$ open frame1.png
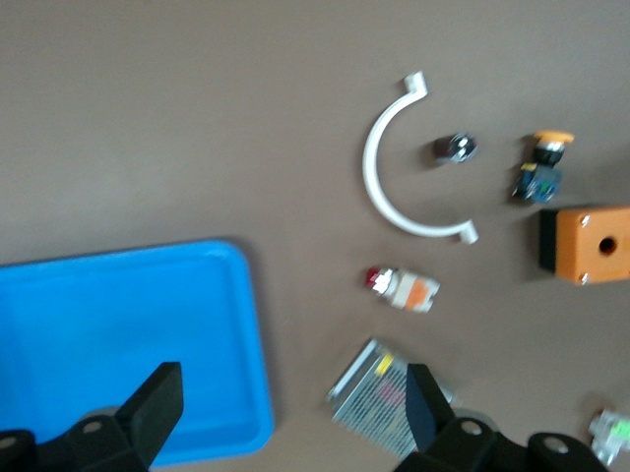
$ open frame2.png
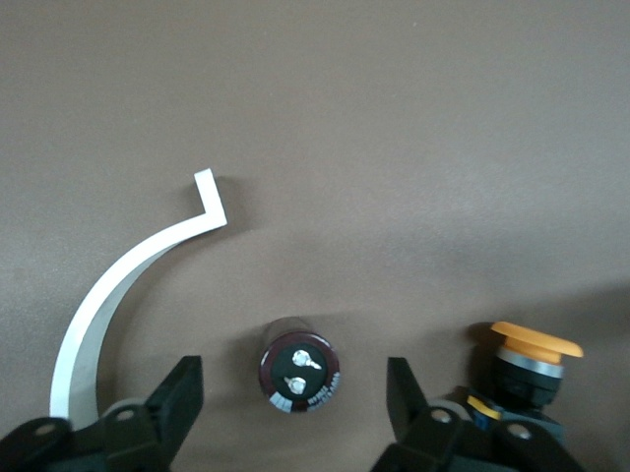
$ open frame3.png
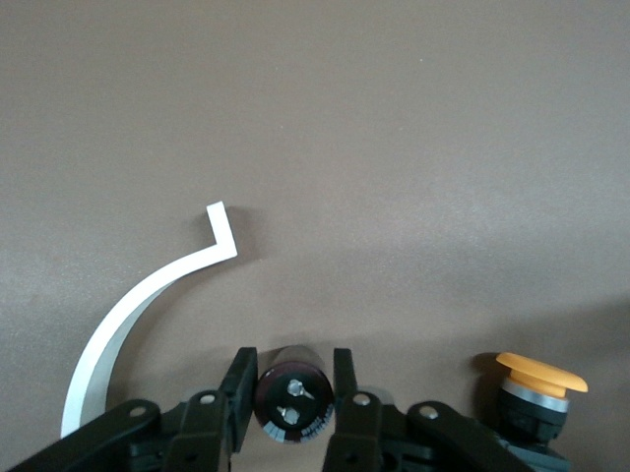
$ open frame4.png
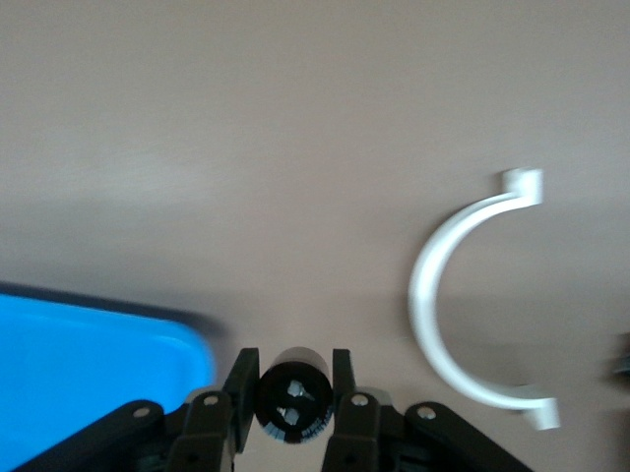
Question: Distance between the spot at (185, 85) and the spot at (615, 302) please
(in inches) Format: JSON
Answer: {"answer_in": 14.8}

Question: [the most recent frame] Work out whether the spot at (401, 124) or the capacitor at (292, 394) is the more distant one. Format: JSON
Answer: {"answer": "spot at (401, 124)"}

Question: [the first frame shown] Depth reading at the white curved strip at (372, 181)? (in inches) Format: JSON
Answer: {"answer_in": 16.5}

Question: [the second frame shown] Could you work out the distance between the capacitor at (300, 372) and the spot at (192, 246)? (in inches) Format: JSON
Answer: {"answer_in": 3.3}

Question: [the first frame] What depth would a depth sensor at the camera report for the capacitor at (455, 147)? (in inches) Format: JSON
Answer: {"answer_in": 15.3}

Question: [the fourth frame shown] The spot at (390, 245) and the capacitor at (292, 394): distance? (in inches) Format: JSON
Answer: {"answer_in": 7.2}

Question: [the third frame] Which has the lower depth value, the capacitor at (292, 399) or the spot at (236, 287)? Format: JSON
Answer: {"answer": "capacitor at (292, 399)"}

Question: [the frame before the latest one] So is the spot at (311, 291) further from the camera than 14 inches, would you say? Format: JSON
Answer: {"answer": false}

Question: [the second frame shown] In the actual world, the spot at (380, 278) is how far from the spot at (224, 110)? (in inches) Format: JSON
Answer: {"answer_in": 4.5}

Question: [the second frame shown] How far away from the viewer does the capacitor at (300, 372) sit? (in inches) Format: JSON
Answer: {"answer_in": 5.2}

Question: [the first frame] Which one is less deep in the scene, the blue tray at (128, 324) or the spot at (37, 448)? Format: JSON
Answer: {"answer": "spot at (37, 448)"}

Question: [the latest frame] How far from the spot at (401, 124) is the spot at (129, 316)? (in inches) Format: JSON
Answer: {"answer_in": 9.8}

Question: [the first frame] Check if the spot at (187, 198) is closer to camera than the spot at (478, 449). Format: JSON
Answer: {"answer": false}

